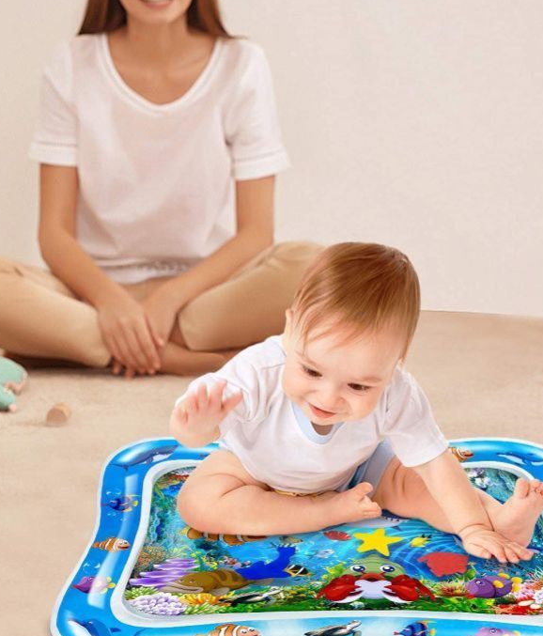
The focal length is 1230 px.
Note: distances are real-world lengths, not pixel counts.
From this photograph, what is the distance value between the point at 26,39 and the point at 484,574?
5.98 ft

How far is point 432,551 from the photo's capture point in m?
1.35

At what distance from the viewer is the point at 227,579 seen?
129cm

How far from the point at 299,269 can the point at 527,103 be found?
802 mm

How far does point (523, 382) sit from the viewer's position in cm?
214

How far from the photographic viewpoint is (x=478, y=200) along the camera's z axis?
273cm

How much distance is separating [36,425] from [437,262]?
3.96ft

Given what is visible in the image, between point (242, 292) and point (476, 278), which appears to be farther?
point (476, 278)

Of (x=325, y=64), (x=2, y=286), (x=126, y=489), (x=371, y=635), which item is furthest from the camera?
(x=325, y=64)

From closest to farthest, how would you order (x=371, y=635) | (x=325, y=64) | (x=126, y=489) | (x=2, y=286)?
(x=371, y=635)
(x=126, y=489)
(x=2, y=286)
(x=325, y=64)

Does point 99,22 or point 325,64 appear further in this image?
point 325,64

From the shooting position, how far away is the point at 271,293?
2176 mm

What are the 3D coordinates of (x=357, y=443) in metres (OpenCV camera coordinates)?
(0.10, 0.14, 1.40)

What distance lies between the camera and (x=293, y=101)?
2707 mm

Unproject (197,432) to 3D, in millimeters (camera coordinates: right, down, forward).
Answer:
(-77, 120, 1290)

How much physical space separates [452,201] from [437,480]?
144 centimetres

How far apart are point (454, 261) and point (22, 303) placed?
106cm

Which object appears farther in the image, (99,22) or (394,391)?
(99,22)

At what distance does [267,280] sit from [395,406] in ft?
2.74

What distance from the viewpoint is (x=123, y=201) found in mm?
2321

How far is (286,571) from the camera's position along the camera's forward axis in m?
1.31

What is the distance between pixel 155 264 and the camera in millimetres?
2345

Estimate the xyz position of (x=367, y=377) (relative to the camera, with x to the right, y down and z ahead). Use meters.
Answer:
(0.10, 0.06, 1.27)
